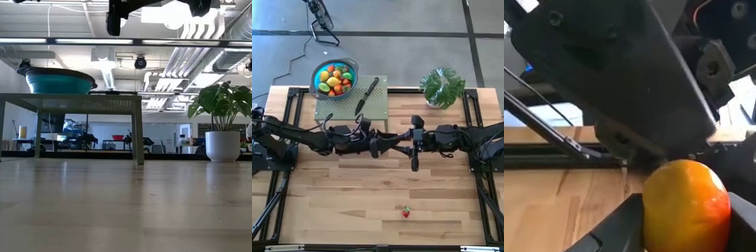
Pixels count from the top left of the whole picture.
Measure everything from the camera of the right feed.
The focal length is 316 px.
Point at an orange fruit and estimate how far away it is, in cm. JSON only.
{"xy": [687, 214], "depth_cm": 8.1}
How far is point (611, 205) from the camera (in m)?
0.54
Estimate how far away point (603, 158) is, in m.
0.63
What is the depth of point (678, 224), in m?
0.08
